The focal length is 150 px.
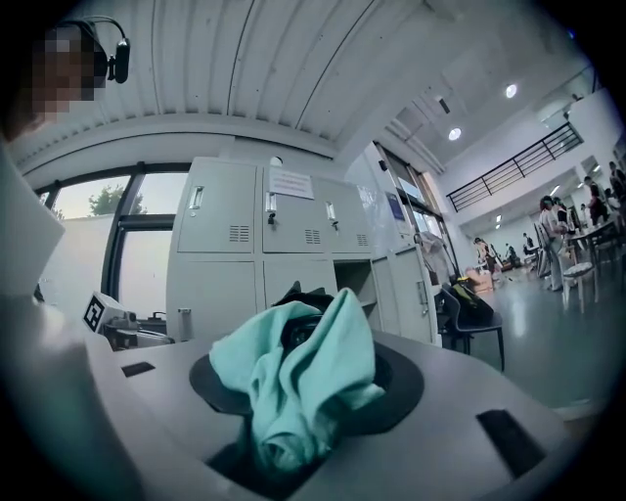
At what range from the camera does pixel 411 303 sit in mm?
550

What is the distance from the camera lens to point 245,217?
0.530m

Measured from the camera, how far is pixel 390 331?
625 millimetres

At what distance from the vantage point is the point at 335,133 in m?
1.468

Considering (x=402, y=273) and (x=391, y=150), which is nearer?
(x=402, y=273)

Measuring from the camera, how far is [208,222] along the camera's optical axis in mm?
464

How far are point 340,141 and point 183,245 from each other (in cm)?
180.3

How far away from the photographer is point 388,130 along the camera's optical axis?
3.119 metres

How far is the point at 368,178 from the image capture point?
6.072 feet

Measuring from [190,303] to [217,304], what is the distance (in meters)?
0.089

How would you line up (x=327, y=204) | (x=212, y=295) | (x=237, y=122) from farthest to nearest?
1. (x=237, y=122)
2. (x=327, y=204)
3. (x=212, y=295)

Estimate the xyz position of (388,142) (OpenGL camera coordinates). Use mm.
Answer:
(2196, 3091, -3389)

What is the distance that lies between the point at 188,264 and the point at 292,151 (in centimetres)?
149.6

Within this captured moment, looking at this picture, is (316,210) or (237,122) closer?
(316,210)

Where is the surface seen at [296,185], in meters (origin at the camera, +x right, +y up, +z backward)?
(-0.073, 0.315, -0.680)

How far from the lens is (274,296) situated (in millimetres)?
490

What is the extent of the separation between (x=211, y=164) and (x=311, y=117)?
4.388 feet
